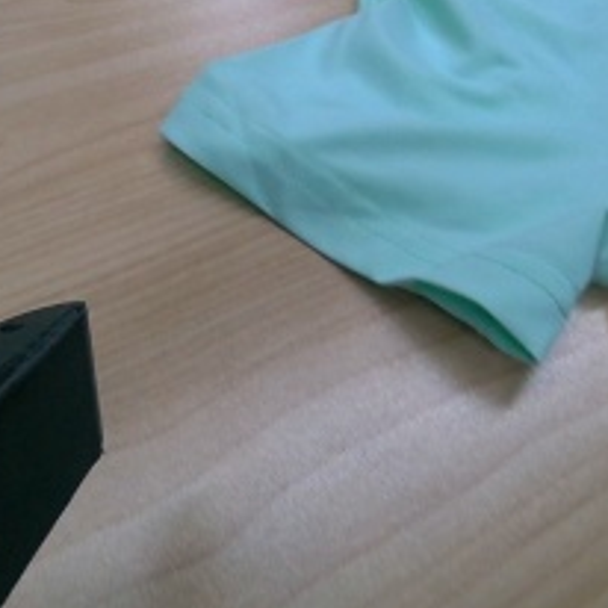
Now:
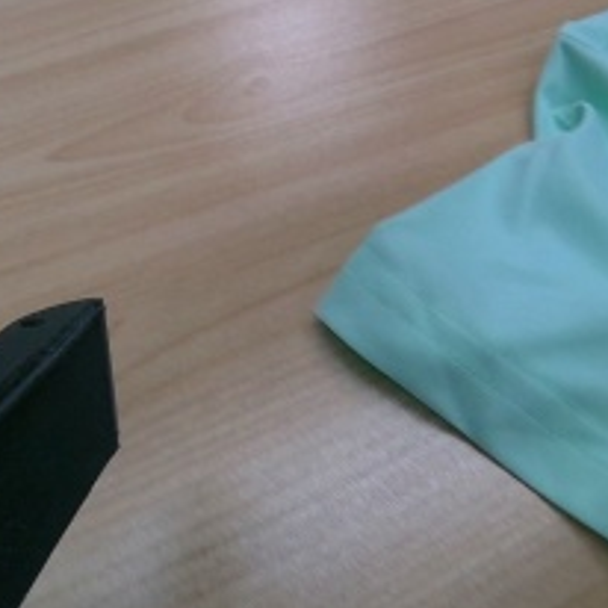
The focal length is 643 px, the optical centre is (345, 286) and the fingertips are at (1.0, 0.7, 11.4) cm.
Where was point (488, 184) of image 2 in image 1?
[312, 43]
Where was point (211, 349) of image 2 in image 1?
[72, 161]
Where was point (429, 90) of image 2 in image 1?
out of view
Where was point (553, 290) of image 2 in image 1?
[349, 111]
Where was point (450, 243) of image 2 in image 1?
[271, 78]
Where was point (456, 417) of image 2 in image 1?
[257, 198]
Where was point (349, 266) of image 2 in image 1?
[185, 94]
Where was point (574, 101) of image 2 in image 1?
out of view
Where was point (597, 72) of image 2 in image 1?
out of view
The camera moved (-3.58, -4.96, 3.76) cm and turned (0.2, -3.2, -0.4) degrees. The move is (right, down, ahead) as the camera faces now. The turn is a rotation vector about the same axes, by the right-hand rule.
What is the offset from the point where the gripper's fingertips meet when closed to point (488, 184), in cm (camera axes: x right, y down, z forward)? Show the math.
Match in image 1: (312, 43)
Lens distortion: small
Without the rotation = (312, 43) rotated by (-0.2, 3.2, 0.4) degrees = (350, 46)
Parallax in x = 350 − 488 = -138 px
Pixels from centre = 350 − 345 = 5 px
Depth = (focal length × move right − pixels from centre × move ahead) ÷ parallax = (643 × (-3.58) − 5 × 3.76) ÷ (-138) = (-2301.94 − 18.8) ÷ (-138) = -2320.74 ÷ (-138) = 16.8 cm
Right of the camera = (x − centre x) × depth ÷ focal length = (488 − 345) × 16.8 ÷ 643 = 3.7 cm
Down from the camera = (y − centre y) × depth ÷ focal length = (184 − 286) × 16.8 ÷ 643 = -2.7 cm
From the fingertips = (right, down, depth) − fingertips = (3.7, -2.7, 16.8) − (1.0, 0.7, 11.4) = (2.7, -3.4, 5.4) cm
Between the fingers? no
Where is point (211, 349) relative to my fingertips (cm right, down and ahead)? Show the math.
Match in image 1: (72, 161)
Lens distortion: small
Without the rotation = (72, 161) rotated by (-0.2, 3.2, 0.4) degrees = (114, 164)
Parallax in y = 164 − 349 = -185 px
Pixels from centre = 164 − 286 = -122 px
Depth = (focal length × move down − pixels from centre × move ahead) ÷ parallax = (643 × (-4.96) − (-122) × 3.76) ÷ (-185) = (-3189.28 − (-458.72)) ÷ (-185) = -2730.56 ÷ (-185) = 14.8 cm
Right of the camera = (x − centre x) × depth ÷ focal length = (211 − 345) × 14.8 ÷ 643 = -3.1 cm
Down from the camera = (y − centre y) × depth ÷ focal length = (349 − 286) × 14.8 ÷ 643 = 1.5 cm
From the fingertips = (right, down, depth) − fingertips = (-3.1, 1.5, 14.8) − (1.0, 0.7, 11.4) = (-4.1, 0.8, 3.4) cm
Between the fingers? no
